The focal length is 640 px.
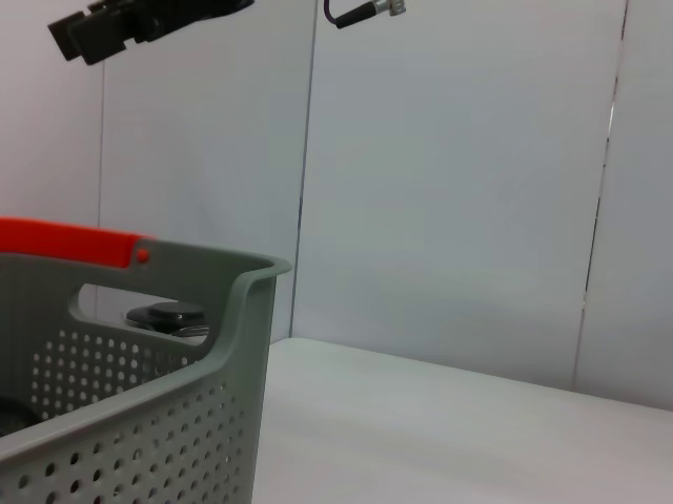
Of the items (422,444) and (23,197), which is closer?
(23,197)

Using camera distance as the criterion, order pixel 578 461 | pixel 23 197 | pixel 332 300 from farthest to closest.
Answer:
pixel 332 300, pixel 578 461, pixel 23 197

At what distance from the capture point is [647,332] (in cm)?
77.1

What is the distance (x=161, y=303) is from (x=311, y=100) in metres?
0.434

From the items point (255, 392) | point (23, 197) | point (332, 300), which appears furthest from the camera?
point (332, 300)

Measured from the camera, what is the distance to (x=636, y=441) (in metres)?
0.642

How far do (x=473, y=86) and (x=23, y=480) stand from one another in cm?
72.1

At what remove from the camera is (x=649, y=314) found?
76.9cm

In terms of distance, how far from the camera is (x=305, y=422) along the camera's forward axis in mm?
611

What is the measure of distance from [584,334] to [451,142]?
0.955 ft

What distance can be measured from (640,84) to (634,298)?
25.1 cm

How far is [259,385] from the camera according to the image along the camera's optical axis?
13.28 inches

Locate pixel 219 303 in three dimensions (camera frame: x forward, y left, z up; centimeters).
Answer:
(39.2, 6.7, -3.0)

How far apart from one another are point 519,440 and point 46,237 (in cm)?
45.6

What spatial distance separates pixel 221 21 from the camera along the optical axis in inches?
26.41

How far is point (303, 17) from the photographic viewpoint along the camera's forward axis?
82.8 centimetres

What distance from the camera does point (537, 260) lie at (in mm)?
807

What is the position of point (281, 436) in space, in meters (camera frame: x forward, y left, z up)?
(0.576, 0.043, -0.163)

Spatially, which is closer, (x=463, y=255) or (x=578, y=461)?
(x=578, y=461)

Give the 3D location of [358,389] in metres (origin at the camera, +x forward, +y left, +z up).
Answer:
(0.720, -0.032, -0.150)

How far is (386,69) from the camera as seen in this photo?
836 mm

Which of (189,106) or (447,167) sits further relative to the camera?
(447,167)

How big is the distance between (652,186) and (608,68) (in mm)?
147
